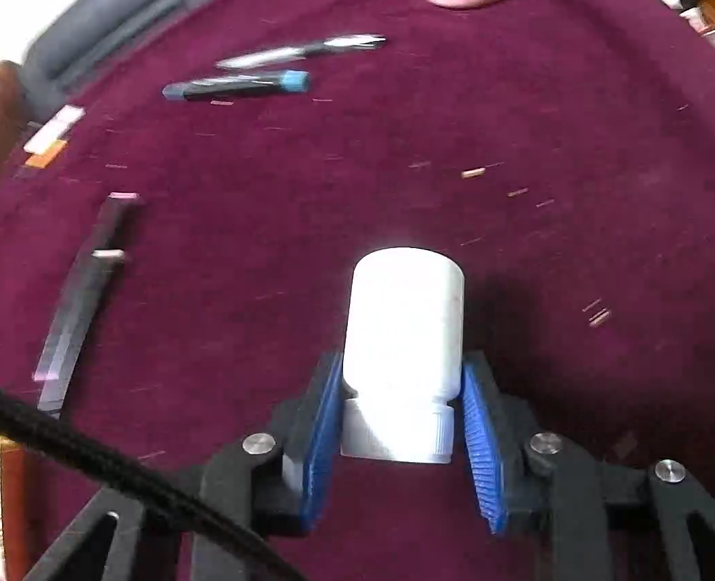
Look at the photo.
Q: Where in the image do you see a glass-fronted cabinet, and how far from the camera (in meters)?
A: I can't answer that: there isn't a glass-fronted cabinet in the photo.
Q: Tell me if the spot at pixel (x=596, y=392) is farther away than the spot at pixel (x=45, y=372). Answer yes or no.
A: No.
Q: For this image, determine the depth of the spot at pixel (x=295, y=485).
A: ~0.074 m.
